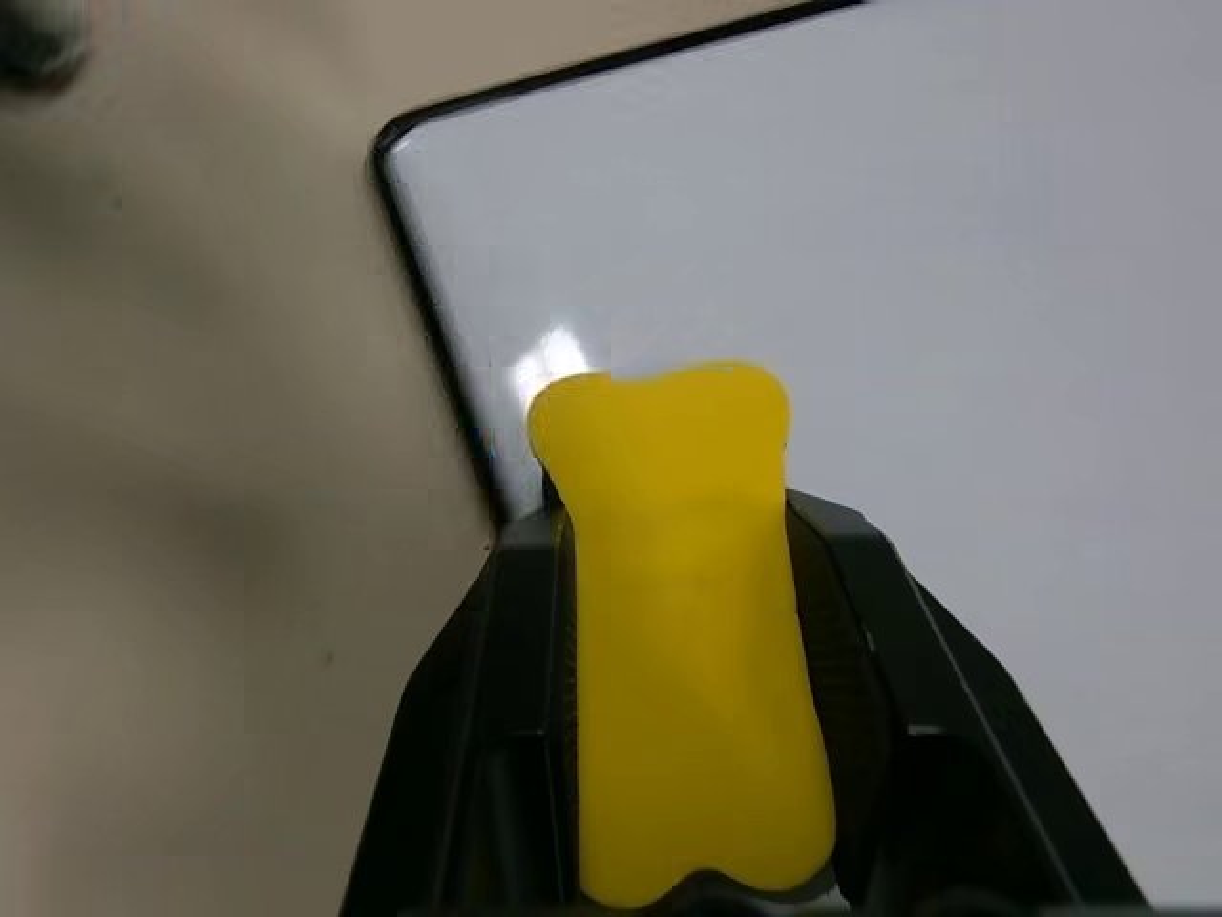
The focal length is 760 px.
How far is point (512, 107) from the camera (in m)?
0.128
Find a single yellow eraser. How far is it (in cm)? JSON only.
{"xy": [682, 631], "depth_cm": 8.4}
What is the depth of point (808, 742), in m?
0.076
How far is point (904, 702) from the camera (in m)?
0.062
